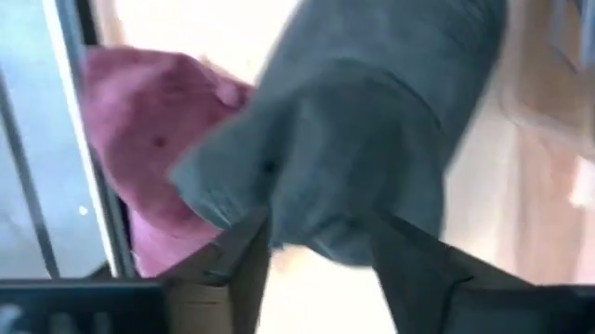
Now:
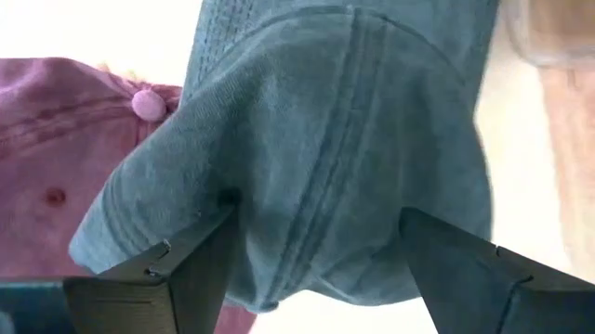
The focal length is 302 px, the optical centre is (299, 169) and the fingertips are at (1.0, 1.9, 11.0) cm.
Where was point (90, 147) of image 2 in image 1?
[188, 114]
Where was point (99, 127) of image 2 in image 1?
[195, 103]
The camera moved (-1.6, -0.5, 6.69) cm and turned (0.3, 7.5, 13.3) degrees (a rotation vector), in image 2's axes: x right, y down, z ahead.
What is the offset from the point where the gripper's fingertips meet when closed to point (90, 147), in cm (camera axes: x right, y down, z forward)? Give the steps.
In image 1: (188, 114)
Lens distortion: small
Without the rotation = (188, 114) rotated by (-0.3, -7.5, -13.3) degrees = (131, 146)
Parallax in x = 131 - 90 = 41 px
Pixels from centre = 131 - 299 = -168 px
Depth = (focal length × move right - pixels from centre × move ahead) / parallax = (302 × (-1.6) - (-168) × 6.69) / 41 = (-483.2 - (-1123.92)) / 41 = 640.72 / 41 = 15.6 cm
Right of the camera ≈ -11.0 cm
Down from the camera ≈ -1.2 cm
Offset = (right, down, depth) - fingertips = (-11.0, -1.2, 15.6) - (1.0, 1.9, 11.0) = (-12.0, -3.1, 4.6) cm
Would closing now pinch that exact spot? no
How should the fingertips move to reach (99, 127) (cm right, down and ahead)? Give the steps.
In image 1: (195, 103)
Lens distortion: small
Without the rotation = (195, 103) rotated by (-0.3, -7.5, -13.3) degrees = (136, 133)
Parallax in x = 136 - 99 = 37 px
Pixels from centre = 136 - 299 = -163 px
Depth = (focal length × move right - pixels from centre × move ahead) / parallax = (302 × (-1.6) - (-163) × 6.69) / 37 = (-483.2 - (-1090.47)) / 37 = 607.27 / 37 = 16.4 cm
Right of the camera = (x - centre x) × depth / focal length = (99 - 299) × 16.4 / 302 = -10.9 cm
Down from the camera = (y - centre y) × depth / focal length = (127 - 169) × 16.4 / 302 = -2.3 cm
Offset = (right, down, depth) - fingertips = (-10.9, -2.3, 16.4) - (1.0, 1.9, 11.0) = (-11.9, -4.2, 5.4) cm
Would closing now pinch that exact spot? no
